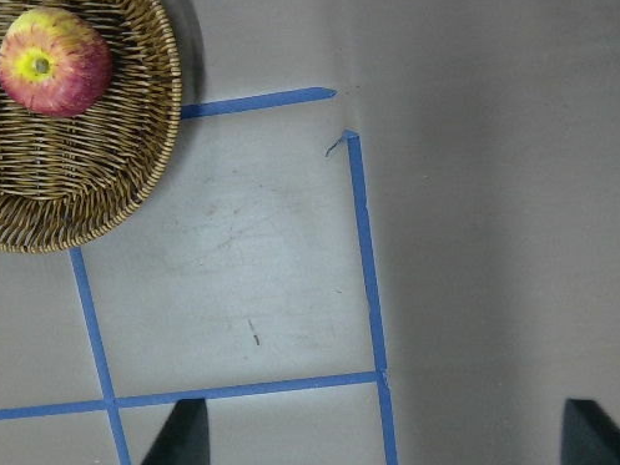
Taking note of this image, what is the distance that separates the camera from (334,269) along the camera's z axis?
46.4 centimetres

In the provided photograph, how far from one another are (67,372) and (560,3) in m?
0.488

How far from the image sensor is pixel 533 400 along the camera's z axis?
0.478 meters

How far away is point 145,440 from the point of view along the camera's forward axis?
51.0cm

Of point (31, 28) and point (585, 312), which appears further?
point (585, 312)

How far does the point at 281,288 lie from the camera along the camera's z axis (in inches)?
18.53

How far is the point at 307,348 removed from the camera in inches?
18.92

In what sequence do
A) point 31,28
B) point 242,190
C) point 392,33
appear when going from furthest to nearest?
point 242,190
point 392,33
point 31,28

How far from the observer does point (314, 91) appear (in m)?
0.433

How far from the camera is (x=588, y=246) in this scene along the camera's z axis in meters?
0.445

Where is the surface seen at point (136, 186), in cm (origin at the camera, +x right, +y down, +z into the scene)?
(-12.7, -3.4, 42.9)

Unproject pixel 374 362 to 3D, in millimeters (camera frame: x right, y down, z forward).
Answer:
(54, 108, 479)

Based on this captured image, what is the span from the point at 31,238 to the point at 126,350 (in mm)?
122

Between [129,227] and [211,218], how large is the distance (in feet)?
0.221

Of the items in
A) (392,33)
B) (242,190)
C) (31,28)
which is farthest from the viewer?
(242,190)

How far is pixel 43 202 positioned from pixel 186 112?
0.439ft

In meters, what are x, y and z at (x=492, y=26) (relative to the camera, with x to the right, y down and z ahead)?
(0.132, -0.149, 0.415)

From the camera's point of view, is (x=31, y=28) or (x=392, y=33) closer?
(x=31, y=28)

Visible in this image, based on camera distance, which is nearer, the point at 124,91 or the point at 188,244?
the point at 124,91

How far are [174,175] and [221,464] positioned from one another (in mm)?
256

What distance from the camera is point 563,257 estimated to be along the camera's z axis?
0.449 m

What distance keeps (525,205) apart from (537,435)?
0.199m

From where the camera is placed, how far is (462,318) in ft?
1.528
